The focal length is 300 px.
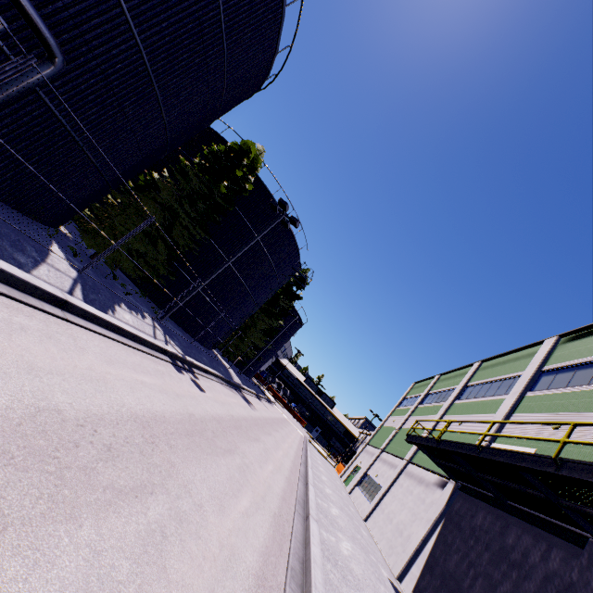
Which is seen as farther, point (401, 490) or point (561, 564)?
point (401, 490)

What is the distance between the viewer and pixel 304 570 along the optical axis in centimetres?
601

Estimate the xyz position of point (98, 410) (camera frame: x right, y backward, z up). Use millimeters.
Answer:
(-3086, -4625, -1785)

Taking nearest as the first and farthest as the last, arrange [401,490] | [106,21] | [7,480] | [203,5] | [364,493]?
[7,480], [106,21], [203,5], [401,490], [364,493]

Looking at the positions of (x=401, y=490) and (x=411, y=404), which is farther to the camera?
(x=411, y=404)

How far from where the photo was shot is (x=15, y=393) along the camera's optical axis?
11.4 feet

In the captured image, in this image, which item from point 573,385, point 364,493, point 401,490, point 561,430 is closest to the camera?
point 561,430

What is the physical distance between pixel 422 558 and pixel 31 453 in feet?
52.8

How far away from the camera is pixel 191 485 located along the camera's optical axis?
5.16 m

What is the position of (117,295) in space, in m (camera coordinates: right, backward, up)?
(-7.59, -12.55, 0.06)

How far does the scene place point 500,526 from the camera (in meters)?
10.6

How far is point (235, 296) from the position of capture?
82.7 feet

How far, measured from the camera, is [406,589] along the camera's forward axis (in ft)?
40.2

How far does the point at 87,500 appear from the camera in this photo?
311 centimetres

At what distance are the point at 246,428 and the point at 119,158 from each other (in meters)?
12.3

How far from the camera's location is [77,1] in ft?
23.7

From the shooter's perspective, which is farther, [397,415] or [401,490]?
[397,415]

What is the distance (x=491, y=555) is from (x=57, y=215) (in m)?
20.1

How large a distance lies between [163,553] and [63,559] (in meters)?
1.28

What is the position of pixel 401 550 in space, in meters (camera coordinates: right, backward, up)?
(5.14, -14.50, -12.44)

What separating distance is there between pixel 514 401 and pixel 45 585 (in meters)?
19.1

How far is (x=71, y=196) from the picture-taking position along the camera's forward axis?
11336 millimetres

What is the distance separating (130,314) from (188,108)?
8.75m
